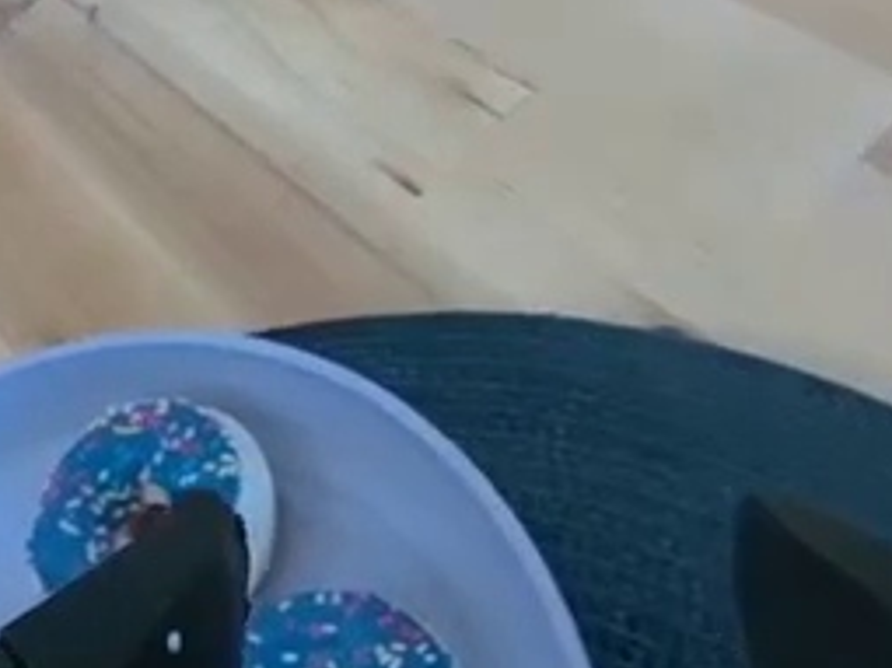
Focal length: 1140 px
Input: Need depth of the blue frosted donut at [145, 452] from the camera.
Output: 21.4 cm
